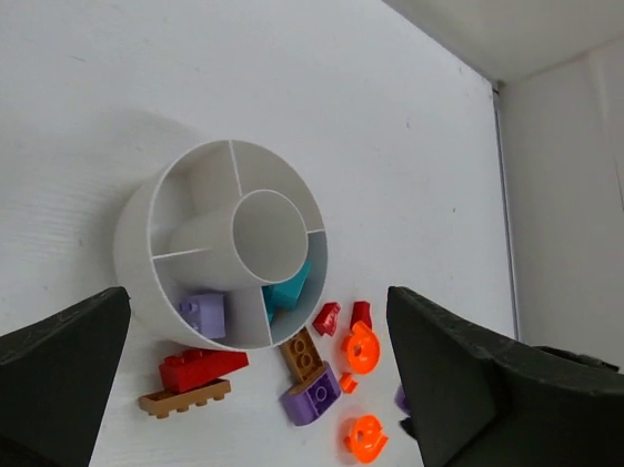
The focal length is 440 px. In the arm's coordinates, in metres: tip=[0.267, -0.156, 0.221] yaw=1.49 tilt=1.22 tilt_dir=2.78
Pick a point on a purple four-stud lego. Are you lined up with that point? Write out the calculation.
Purple four-stud lego: pixel (307, 400)
Spot straight below the gripper: (88, 327)
Gap right in the image ≈ 0.195 m
Gap up in the image ≈ -0.064 m
Image right, in the arm's axes = (cos(yaw), sin(yaw)) = (cos(1.49), sin(1.49)) = (0.081, 0.997)
Image up, in the arm's axes = (-sin(yaw), cos(yaw)) = (-0.997, 0.081)
Move = gap right * image right + gap up * image up = 0.195 * (0.081, 0.997) + (-0.064) * (-0.997, 0.081) = (0.080, 0.189) m
Goal = tip + move = (0.267, -0.156) + (0.080, 0.189) = (0.347, 0.033) m
Length of the move = sqrt(0.080^2 + 0.189^2) = 0.205 m
Lined up (within 0.02 m)? 0.205 >= 0.02, so no
